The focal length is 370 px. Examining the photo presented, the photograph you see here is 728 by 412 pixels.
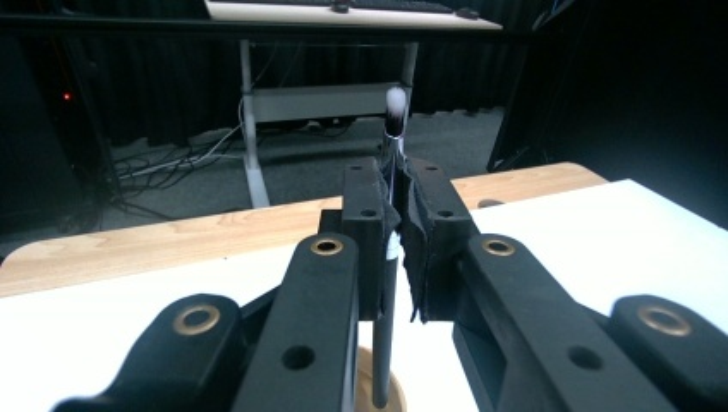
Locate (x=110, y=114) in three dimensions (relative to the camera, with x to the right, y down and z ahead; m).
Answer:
(-1.195, -0.435, 1.744)

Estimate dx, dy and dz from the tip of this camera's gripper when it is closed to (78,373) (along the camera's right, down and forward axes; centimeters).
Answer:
(-20.5, 11.2, 14.1)

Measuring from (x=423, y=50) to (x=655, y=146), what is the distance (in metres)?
1.525

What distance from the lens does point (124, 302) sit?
304mm

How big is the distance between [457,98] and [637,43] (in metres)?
1.517

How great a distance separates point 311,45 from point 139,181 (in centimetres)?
102.2

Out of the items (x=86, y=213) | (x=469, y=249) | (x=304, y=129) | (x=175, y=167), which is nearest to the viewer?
(x=469, y=249)

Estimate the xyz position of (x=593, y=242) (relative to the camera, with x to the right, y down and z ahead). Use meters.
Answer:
(0.271, 0.043, 0.438)

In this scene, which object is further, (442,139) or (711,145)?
(442,139)

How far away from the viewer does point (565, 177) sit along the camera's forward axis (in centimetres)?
60.0

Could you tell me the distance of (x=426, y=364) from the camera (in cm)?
28.5

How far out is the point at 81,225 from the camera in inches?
50.61

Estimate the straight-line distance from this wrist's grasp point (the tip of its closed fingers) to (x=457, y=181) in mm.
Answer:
472

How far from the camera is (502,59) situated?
243.3cm

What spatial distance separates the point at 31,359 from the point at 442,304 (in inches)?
12.26

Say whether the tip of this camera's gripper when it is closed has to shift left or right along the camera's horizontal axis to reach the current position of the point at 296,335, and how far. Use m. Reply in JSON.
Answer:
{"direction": "left", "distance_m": 0.020}

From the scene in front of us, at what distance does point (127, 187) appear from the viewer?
161.2 cm

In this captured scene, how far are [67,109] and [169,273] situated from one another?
3.833ft

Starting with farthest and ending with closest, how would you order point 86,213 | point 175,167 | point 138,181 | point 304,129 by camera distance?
point 304,129 > point 175,167 > point 138,181 > point 86,213

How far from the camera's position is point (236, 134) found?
2087mm

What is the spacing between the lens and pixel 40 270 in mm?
347

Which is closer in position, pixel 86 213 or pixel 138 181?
pixel 86 213

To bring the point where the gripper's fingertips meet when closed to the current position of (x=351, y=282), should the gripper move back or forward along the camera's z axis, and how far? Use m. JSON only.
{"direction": "back", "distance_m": 0.045}

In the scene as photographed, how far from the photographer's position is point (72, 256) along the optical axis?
1.201 ft

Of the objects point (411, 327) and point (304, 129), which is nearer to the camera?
point (411, 327)

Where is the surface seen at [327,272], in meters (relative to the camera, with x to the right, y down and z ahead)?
(-0.007, 0.012, 0.069)

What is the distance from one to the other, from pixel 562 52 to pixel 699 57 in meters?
0.429
